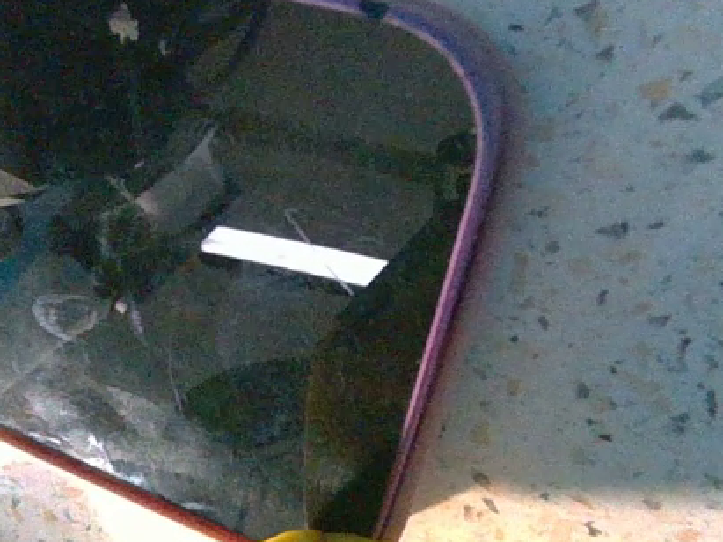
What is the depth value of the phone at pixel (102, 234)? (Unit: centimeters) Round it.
Around 9 cm.

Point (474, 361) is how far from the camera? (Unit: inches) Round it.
Roughly 3 in from the viewpoint.

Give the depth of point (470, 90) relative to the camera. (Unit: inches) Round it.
Looks like 3 in.

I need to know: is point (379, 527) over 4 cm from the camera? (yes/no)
yes

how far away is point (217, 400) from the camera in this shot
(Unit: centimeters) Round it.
Maybe 9 cm.

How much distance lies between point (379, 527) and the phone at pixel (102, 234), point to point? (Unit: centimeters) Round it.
Looks like 5 cm.

